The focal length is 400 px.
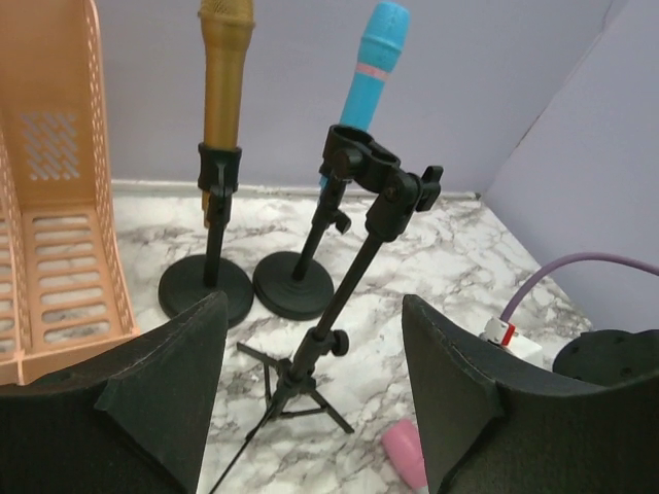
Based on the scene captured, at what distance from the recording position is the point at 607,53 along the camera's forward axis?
0.734 metres

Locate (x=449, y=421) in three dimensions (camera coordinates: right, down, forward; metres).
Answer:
(0.026, 0.038, 0.090)

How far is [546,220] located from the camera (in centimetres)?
84.9

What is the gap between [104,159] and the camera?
38.1 centimetres

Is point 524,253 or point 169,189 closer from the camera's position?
point 169,189

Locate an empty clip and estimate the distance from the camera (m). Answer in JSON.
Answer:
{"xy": [360, 165], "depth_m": 0.225}

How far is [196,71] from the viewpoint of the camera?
51.5 cm

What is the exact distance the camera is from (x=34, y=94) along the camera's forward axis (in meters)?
0.400

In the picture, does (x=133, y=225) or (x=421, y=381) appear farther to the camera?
(x=133, y=225)

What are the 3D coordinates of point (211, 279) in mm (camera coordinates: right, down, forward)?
(-142, 32, 471)

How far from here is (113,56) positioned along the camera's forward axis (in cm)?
46.7

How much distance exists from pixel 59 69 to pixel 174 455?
44.0cm

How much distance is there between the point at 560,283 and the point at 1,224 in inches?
36.61

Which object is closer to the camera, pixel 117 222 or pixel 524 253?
pixel 117 222

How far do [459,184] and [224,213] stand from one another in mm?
669

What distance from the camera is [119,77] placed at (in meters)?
0.487

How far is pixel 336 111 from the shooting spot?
2.116 ft

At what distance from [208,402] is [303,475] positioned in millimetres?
317
